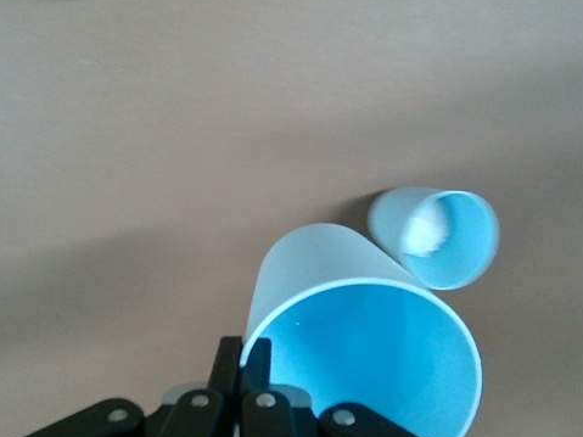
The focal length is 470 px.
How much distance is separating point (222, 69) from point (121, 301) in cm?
20.5

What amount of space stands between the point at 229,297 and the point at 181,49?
0.208 meters

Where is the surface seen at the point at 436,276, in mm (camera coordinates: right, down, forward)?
(122, 49, 405)

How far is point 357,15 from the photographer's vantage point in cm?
38.2

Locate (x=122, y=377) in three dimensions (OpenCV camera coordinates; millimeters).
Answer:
(-145, 137, 402)

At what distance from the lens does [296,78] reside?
0.381 meters

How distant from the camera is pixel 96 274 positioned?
0.376 m

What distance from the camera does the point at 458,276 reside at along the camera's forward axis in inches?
15.69

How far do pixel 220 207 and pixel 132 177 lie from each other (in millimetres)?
75

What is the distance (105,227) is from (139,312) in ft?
0.256

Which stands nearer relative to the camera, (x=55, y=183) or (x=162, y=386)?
(x=55, y=183)

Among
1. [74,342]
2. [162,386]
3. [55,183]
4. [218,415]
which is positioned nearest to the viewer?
[218,415]

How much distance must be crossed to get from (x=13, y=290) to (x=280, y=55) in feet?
0.921

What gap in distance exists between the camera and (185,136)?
36.9cm

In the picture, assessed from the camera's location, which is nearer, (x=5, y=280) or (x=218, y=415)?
(x=218, y=415)

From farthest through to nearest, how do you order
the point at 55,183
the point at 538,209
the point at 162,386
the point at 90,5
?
1. the point at 538,209
2. the point at 162,386
3. the point at 55,183
4. the point at 90,5

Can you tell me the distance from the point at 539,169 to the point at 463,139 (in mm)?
92

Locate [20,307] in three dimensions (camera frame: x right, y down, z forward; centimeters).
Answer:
(-21.5, 7.0, 36.6)

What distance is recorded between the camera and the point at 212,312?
0.409 meters

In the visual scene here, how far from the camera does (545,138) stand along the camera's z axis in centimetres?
45.6

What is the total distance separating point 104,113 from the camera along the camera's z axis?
35.0cm

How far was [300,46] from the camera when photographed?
0.376 m

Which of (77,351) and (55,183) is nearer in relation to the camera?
(55,183)
